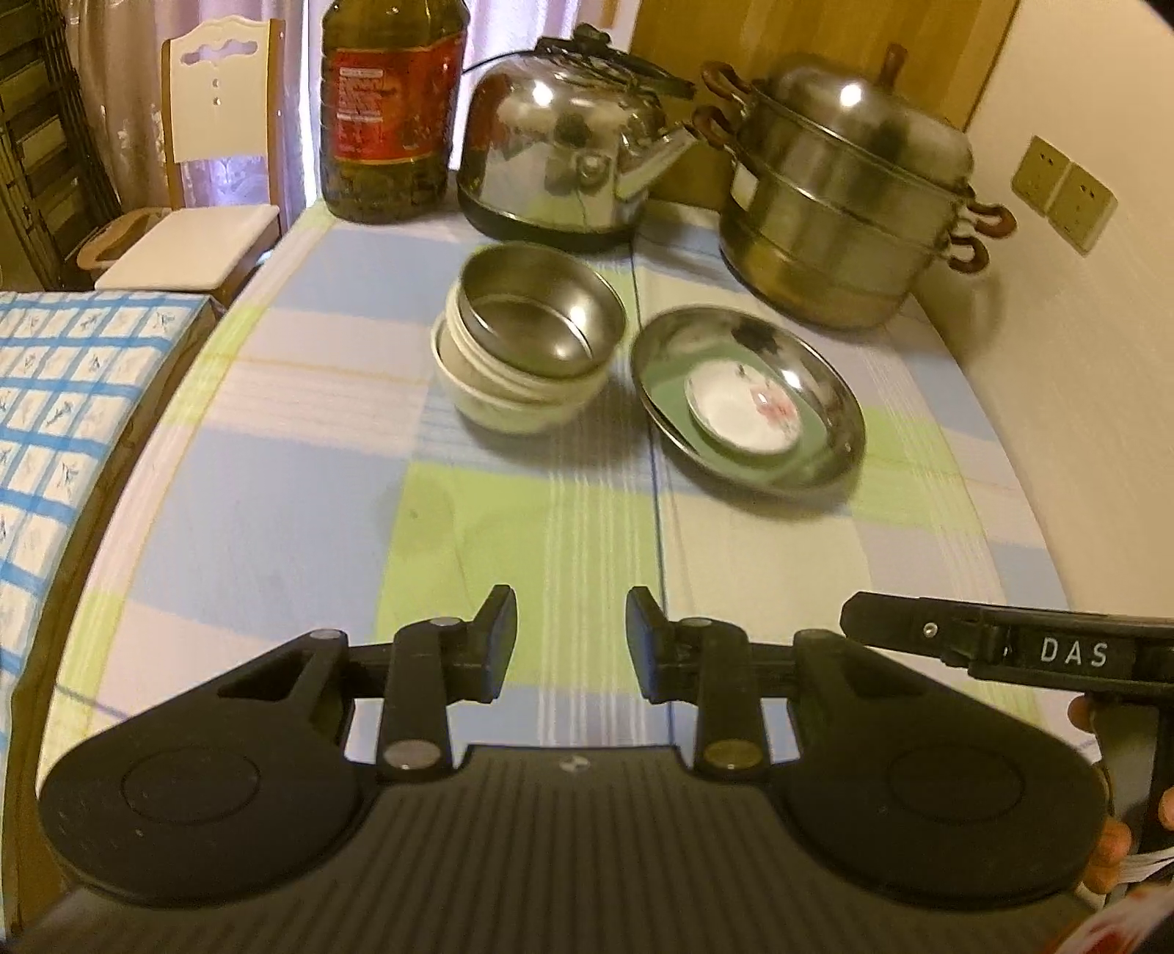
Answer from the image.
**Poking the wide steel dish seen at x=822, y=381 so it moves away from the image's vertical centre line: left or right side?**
left

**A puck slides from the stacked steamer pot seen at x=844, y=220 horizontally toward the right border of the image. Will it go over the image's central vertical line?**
no

